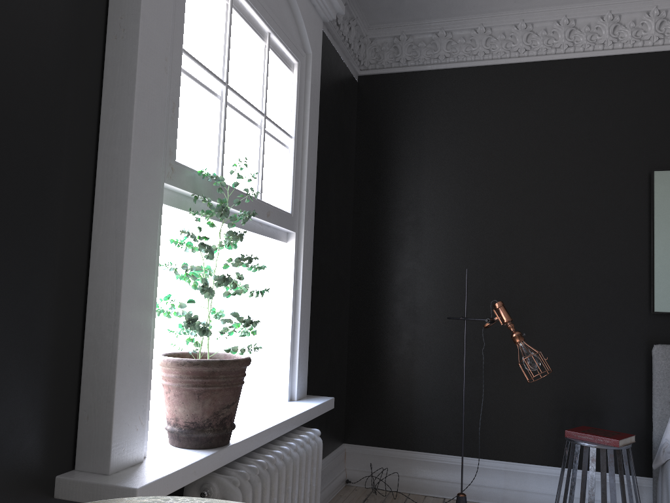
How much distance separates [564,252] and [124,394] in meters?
3.65

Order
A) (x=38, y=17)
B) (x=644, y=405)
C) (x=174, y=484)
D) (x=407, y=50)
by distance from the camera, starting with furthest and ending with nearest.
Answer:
(x=407, y=50), (x=644, y=405), (x=174, y=484), (x=38, y=17)

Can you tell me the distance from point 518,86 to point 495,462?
3012mm

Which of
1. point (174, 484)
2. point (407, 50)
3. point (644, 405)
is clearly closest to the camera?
point (174, 484)

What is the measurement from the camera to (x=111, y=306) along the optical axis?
188 cm

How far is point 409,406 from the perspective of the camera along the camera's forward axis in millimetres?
4771

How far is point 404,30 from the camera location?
4959 mm

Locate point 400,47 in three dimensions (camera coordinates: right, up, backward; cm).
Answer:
(56, 185, -498)

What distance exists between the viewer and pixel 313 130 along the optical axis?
3.62 m

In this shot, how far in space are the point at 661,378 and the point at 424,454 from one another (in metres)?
1.85

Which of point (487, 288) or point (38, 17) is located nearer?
point (38, 17)

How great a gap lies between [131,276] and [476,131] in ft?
11.8

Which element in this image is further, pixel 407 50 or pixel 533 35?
pixel 407 50

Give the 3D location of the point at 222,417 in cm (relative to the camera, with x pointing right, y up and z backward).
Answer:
(-43, -59, -222)

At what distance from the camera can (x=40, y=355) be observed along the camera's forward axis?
1731mm

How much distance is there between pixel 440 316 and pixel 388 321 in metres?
0.43

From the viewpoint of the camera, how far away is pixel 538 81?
4691mm

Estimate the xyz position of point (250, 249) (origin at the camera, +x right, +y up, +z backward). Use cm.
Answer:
(-52, 9, -361)

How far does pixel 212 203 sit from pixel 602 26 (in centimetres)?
364

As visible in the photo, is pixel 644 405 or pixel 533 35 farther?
pixel 533 35

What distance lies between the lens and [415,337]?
481 cm

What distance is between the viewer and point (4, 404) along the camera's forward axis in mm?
1611

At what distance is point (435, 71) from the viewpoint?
4948mm
